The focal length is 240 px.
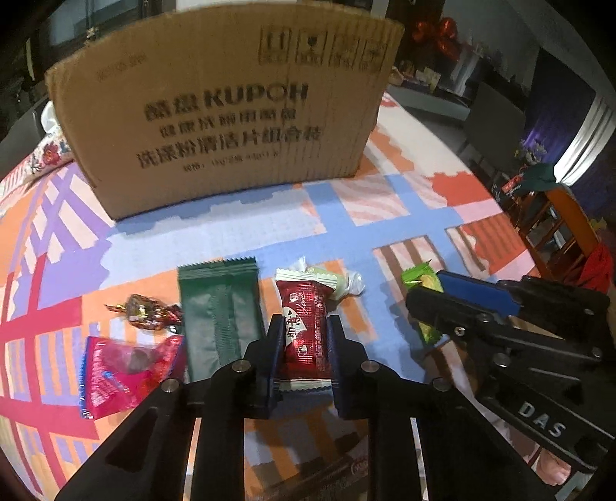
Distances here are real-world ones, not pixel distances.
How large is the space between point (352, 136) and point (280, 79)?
79 mm

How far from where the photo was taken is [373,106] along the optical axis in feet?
0.475

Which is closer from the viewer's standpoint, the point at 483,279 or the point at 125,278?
the point at 125,278

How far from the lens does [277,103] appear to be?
12.7 cm

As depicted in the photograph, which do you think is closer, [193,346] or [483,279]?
[193,346]

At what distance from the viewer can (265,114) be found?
132 mm

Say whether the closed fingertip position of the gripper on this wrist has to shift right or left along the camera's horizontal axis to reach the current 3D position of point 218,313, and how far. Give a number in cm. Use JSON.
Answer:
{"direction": "left", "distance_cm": 5.0}

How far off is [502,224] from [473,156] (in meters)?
1.991

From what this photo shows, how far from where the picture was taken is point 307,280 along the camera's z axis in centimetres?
13.3

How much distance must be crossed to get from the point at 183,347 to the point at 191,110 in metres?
0.141

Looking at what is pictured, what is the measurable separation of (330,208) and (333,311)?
0.088 m

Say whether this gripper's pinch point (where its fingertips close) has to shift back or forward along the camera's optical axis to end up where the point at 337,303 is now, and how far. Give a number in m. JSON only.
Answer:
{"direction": "forward", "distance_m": 0.021}

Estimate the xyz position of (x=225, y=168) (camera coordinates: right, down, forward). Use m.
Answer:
(-0.060, -0.070, 0.163)

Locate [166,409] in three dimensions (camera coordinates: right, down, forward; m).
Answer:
(-0.043, 0.046, 0.053)

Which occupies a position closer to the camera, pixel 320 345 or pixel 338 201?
pixel 320 345

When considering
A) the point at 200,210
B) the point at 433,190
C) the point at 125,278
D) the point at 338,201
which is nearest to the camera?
the point at 125,278

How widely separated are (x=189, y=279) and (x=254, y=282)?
0.043 m

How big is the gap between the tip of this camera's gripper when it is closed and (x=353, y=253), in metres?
0.069

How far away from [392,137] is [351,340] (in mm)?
292

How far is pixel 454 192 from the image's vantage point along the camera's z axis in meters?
0.237

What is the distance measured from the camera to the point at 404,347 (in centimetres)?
14.1

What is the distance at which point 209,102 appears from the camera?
4.36 inches

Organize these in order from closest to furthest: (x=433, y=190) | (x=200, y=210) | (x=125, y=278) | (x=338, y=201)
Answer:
(x=125, y=278) → (x=200, y=210) → (x=338, y=201) → (x=433, y=190)

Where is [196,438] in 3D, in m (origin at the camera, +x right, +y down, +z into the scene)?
(-0.061, 0.098, 0.095)

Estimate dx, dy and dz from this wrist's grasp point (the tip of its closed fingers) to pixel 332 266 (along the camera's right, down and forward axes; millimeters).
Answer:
(19, -32, 35)

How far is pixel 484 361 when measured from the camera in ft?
0.196

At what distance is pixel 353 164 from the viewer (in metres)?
0.199
